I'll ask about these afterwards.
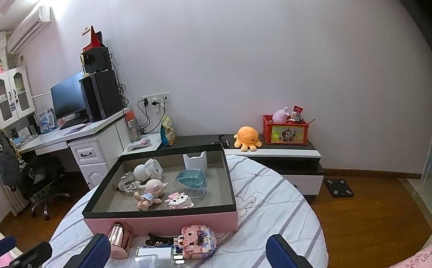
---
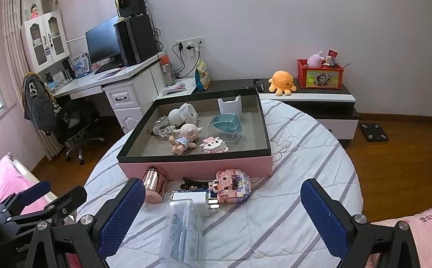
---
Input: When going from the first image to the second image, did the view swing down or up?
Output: Down
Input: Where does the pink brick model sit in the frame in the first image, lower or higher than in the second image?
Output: Lower
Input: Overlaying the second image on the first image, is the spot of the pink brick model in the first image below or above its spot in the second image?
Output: Below
